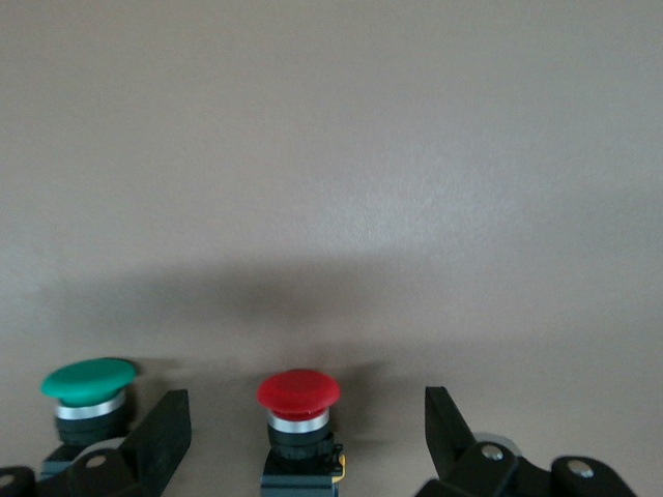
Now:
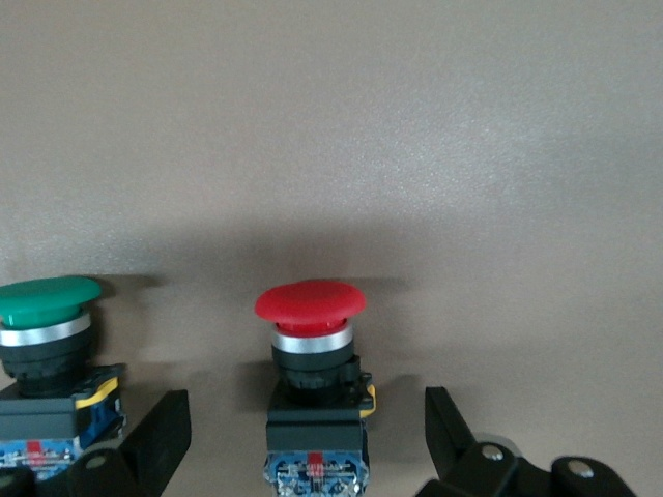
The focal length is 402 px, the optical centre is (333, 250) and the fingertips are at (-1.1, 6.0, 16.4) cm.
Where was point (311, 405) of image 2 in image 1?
[295, 472]
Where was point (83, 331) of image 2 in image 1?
[121, 407]
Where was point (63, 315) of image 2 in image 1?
[108, 394]
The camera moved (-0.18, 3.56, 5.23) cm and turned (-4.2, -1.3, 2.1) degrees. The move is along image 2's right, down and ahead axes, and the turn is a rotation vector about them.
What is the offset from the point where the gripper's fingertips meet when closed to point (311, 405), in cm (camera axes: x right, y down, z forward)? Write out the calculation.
In image 1: (295, 472)
Lens distortion: small
Without the rotation = (295, 472) rotated by (4.2, 1.3, -2.1) degrees = (313, 436)
Parallax in y = 436 - 405 = 31 px
Pixels from centre = 436 - 250 = 186 px
Depth = (focal length * move down - pixels from centre * move ahead) / parallax = (402 * 3.56 - 186 * 5.23) / 31 = (1431.12 - 972.78) / 31 = 458.34 / 31 = 14.8 cm
Right of the camera = (x - centre x) * depth / focal length = (311 - 333) * 14.8 / 402 = -0.8 cm
Down from the camera = (y - centre y) * depth / focal length = (405 - 250) * 14.8 / 402 = 5.7 cm
Offset = (right, down, depth) - fingertips = (-0.8, 5.7, 14.8) - (-1.1, 6.0, 16.4) = (0.3, -0.3, -1.6) cm
Between the fingers? yes
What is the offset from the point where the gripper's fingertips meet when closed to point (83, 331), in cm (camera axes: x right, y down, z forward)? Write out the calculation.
In image 1: (121, 407)
Lens distortion: small
Without the rotation = (121, 407) rotated by (4.2, 1.3, -2.1) degrees = (143, 380)
Parallax in x = 143 - 83 = 60 px
Pixels from centre = 143 - 333 = -190 px
Depth = (focal length * move right - pixels from centre * move ahead) / parallax = (402 * (-0.18) - (-190) * 5.23) / 60 = (-72.36 - (-993.7)) / 60 = 921.34 / 60 = 15.4 cm
Right of the camera: about -9.7 cm
Down from the camera: about 3.2 cm
Offset = (right, down, depth) - fingertips = (-9.7, 3.2, 15.4) - (-1.1, 6.0, 16.4) = (-8.6, -2.8, -1.0) cm
Between the fingers? no
